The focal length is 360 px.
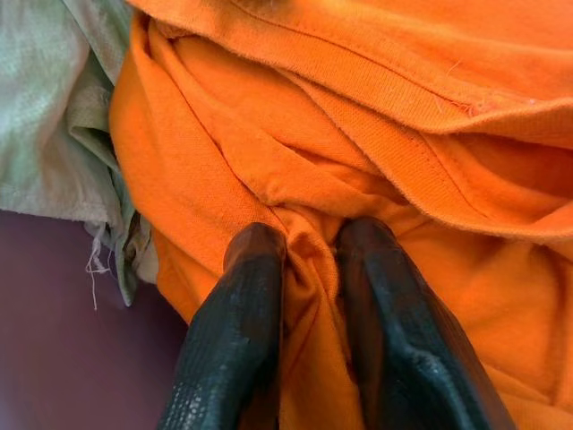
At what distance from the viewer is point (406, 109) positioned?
86mm

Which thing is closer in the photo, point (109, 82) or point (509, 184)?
point (509, 184)

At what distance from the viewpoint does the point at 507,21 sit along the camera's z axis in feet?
0.312

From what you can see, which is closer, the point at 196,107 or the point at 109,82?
the point at 196,107

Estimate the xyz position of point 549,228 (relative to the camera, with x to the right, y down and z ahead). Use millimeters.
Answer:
(57, 4, 77)

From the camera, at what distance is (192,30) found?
0.106m

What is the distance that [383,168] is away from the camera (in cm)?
8.9

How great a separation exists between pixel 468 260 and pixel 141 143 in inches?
4.00

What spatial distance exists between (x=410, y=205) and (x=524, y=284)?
3.5 centimetres

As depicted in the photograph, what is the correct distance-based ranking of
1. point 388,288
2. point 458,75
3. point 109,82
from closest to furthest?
point 388,288 < point 458,75 < point 109,82

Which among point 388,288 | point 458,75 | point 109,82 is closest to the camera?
point 388,288

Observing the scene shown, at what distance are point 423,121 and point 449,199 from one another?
0.020 metres

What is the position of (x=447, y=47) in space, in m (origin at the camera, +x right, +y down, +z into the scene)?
(0.040, -0.040, 0.088)

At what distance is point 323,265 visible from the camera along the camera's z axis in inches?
3.60

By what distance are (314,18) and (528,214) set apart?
71 mm

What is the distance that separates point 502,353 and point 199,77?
11.4cm

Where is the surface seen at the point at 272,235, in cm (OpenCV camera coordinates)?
(-0.3, 0.6, 8.9)

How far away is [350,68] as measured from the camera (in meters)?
0.088

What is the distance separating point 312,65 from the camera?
0.292ft

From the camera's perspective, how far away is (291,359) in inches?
3.30

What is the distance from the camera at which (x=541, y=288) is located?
90 mm

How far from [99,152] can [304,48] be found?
0.289ft
